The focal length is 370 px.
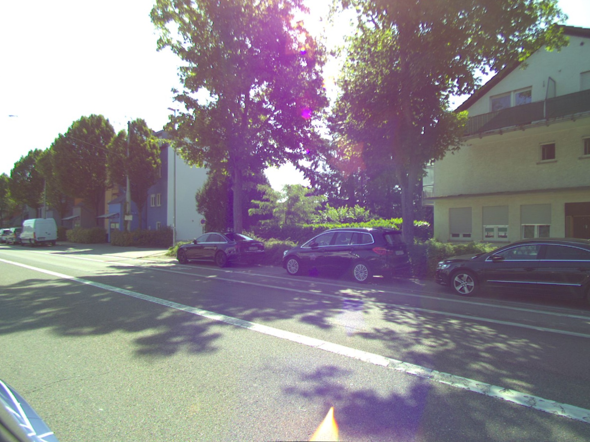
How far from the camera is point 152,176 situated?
32.4 metres

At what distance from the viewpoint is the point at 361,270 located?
10.7 m

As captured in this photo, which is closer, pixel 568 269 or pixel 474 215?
pixel 568 269

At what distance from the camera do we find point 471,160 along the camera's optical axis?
61.9 feet

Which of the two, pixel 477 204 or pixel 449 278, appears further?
pixel 477 204

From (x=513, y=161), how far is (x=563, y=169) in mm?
2098

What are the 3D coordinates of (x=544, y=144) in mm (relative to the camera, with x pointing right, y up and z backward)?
(11873, 3518, -17042)

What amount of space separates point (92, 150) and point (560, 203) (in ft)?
131

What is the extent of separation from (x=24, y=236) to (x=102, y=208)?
358 inches

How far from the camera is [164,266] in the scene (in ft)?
52.6

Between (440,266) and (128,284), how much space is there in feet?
26.6

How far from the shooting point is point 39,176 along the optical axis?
177 feet

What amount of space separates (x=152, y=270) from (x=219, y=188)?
39.3 ft

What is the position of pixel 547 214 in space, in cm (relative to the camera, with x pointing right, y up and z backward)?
(1137, 27, -1616)

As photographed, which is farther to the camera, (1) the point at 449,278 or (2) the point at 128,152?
(2) the point at 128,152

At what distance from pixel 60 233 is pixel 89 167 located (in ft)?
41.5

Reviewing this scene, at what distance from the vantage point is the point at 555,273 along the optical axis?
7411 millimetres

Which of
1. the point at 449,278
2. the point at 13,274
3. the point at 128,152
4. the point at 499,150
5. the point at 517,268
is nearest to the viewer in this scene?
the point at 517,268

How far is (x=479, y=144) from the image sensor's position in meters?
18.5

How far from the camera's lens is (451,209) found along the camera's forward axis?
19.7m

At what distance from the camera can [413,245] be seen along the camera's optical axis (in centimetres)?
1288

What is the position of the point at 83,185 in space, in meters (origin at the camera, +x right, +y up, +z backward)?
(-21.38, 3.54, -38.00)

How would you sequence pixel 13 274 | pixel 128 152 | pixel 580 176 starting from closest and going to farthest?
pixel 13 274 → pixel 580 176 → pixel 128 152
